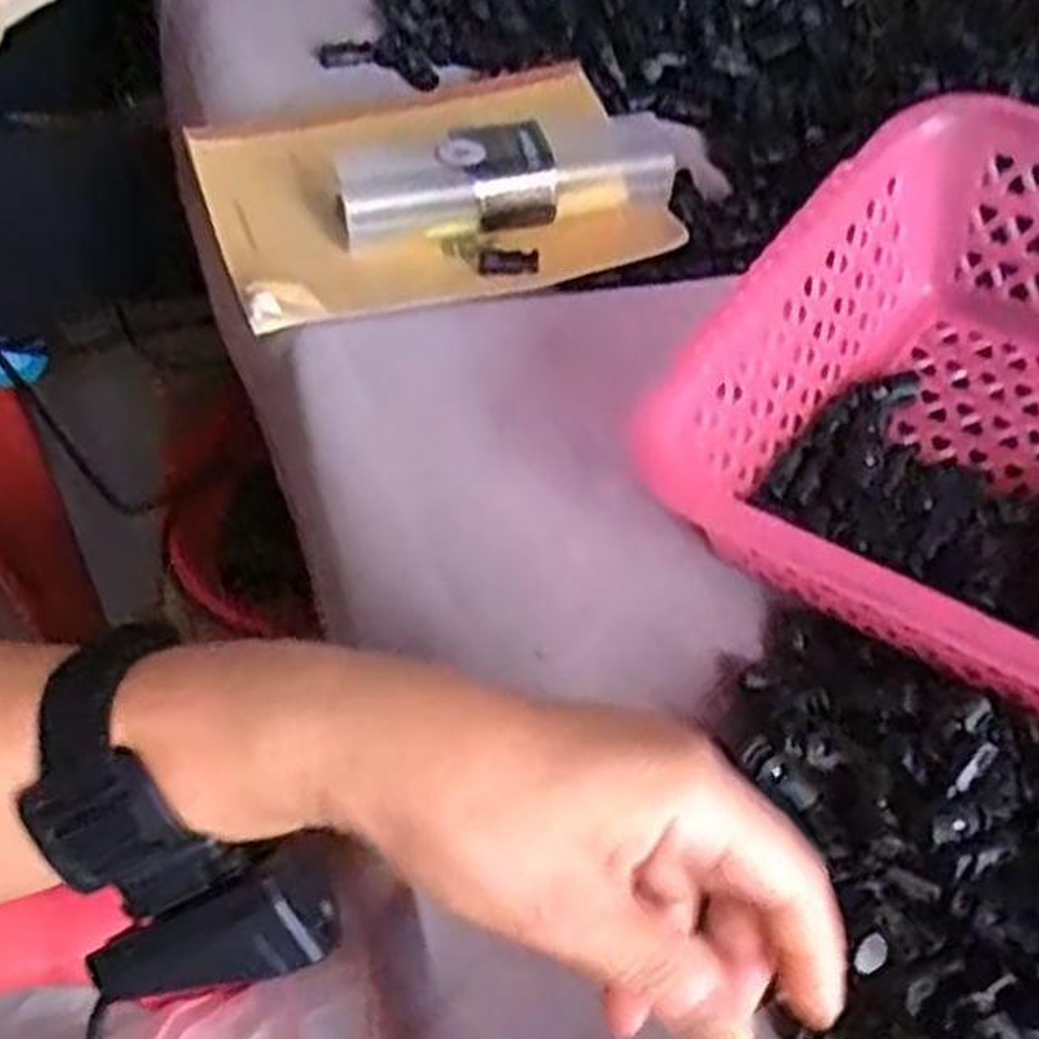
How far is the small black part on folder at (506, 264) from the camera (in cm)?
51.6
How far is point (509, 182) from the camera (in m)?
0.51
